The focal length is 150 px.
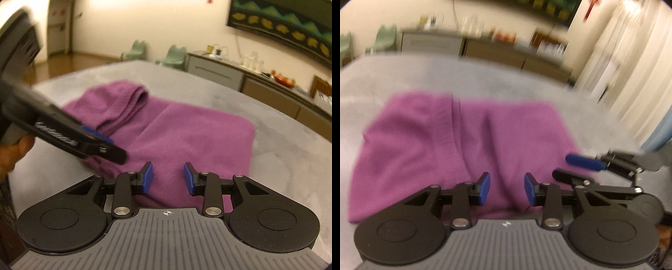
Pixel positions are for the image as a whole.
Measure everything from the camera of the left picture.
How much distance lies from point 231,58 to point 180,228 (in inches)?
69.80

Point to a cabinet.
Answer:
(215,73)

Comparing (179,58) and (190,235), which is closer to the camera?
(190,235)

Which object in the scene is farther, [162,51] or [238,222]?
[162,51]

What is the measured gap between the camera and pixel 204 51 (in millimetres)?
1579

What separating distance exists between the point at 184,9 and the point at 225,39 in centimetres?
67.7

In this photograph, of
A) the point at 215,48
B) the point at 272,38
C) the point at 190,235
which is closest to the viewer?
the point at 190,235

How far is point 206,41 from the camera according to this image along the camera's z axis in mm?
1511

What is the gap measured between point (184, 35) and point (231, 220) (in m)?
2.036

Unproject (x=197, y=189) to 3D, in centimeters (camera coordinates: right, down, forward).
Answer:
(1.8, 3.5, 9.4)

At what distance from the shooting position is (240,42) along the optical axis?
1299mm

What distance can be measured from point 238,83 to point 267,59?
0.471m

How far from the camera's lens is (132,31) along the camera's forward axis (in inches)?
80.25

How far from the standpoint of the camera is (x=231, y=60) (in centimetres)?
144.5

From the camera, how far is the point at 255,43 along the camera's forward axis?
1.208 meters

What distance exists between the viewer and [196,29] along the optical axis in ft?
4.933

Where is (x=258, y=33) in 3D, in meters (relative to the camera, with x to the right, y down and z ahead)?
(0.884, -0.998, 1.079)

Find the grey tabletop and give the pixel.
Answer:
[280, 157]

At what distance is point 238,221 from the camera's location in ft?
0.169
